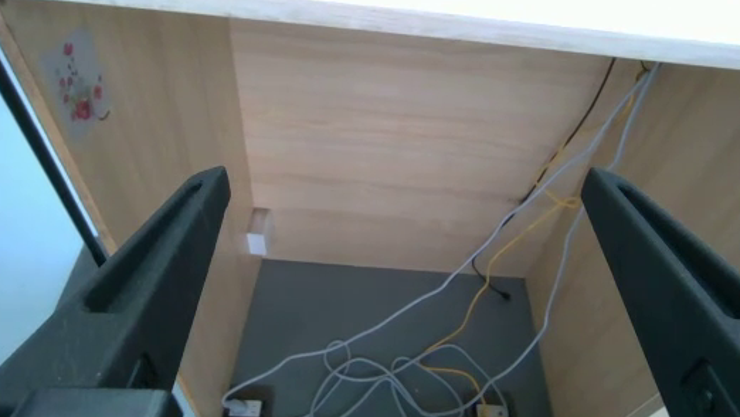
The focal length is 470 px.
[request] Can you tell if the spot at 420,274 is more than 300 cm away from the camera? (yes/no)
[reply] No.
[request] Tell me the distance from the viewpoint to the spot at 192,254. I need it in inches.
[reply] The spot at 192,254 sits about 4.3 in away.
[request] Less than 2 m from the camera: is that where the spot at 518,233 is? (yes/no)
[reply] Yes.
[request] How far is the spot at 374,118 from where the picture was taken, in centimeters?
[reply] It's roughly 97.1 cm from the lens.
